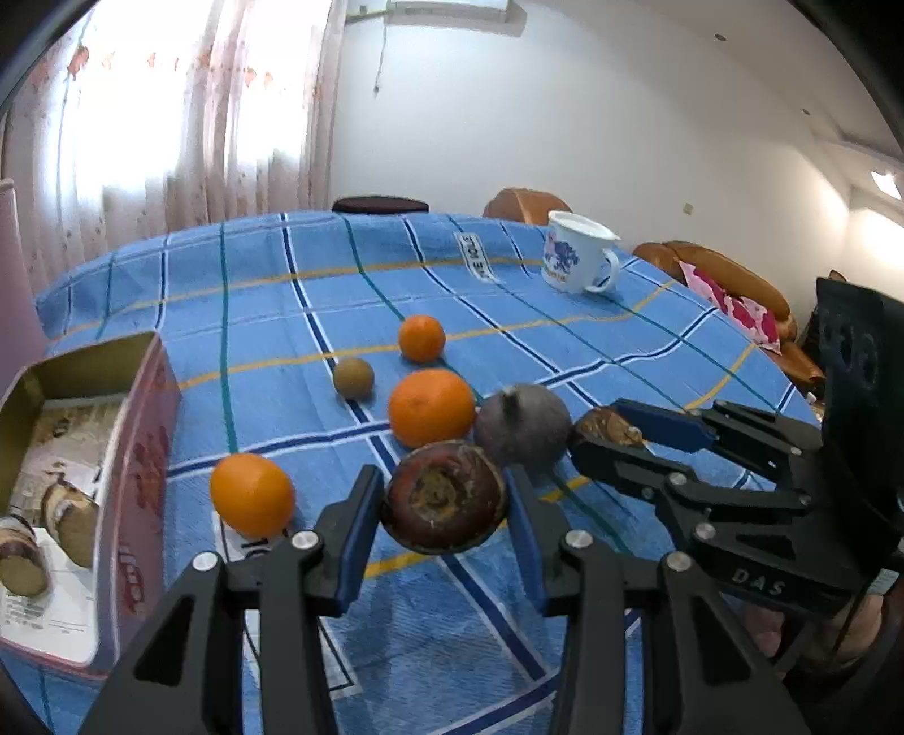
Question: I need the width of the small brown fruit @ (x=353, y=377). Give it in cm.
Answer: 2.5cm

Question: Of the two, the dark brown round fruit @ (x=443, y=500) and the white mug @ (x=576, y=257), which one is farther back?
Answer: the white mug

Question: Okay, the blue checked cloth @ (x=254, y=294) versus the grey-purple fruit @ (x=522, y=424): which one's closer to the camera?
Answer: the grey-purple fruit

Question: Which is further off, the brown streaked fruit @ (x=607, y=427) or the small brown fruit @ (x=353, y=377)?
Answer: the small brown fruit

